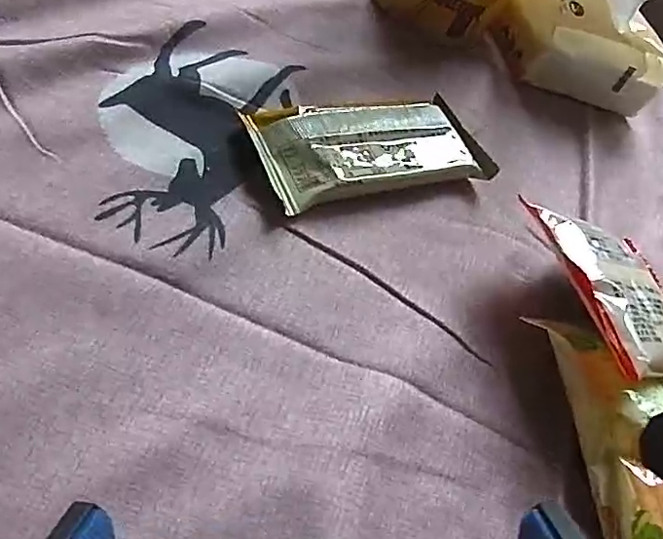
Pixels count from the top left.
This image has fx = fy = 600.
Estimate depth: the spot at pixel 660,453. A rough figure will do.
6 inches
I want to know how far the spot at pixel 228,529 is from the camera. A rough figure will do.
5 inches
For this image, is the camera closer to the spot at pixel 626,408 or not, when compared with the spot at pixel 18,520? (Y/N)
N
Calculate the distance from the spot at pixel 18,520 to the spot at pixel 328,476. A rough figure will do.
3 inches
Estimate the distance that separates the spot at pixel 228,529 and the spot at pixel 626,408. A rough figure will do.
5 inches
